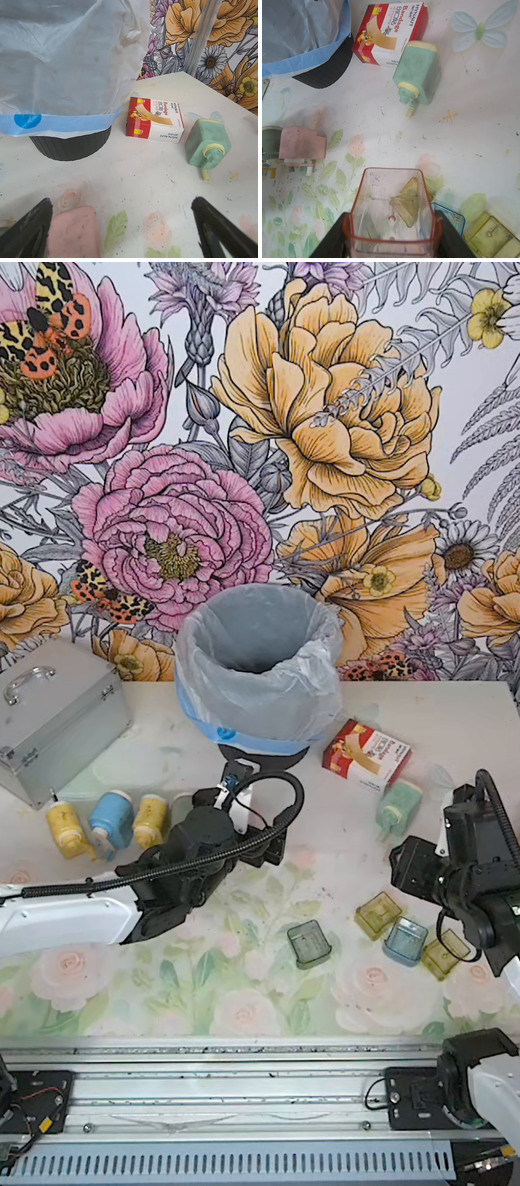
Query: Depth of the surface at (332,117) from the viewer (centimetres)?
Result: About 36.6 centimetres.
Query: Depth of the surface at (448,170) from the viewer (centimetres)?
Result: About 24.0 centimetres.
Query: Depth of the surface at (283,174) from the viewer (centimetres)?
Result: About 39.4 centimetres.
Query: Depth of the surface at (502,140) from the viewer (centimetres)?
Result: About 22.0 centimetres.
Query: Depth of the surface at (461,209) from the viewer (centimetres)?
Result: About 22.0 centimetres.
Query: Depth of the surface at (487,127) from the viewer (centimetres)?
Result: About 23.2 centimetres.
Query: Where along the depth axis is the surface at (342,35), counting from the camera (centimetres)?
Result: About 32.2 centimetres.
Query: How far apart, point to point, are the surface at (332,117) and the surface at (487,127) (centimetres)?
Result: About 33.0 centimetres.
